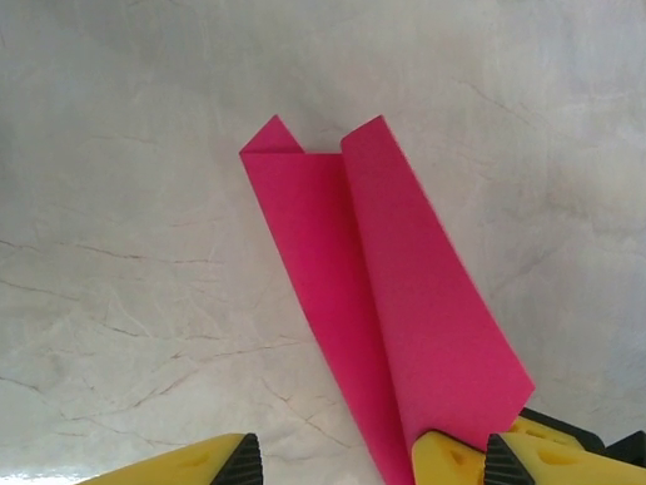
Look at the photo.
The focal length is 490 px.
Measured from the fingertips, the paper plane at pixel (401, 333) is 7.5 cm away.
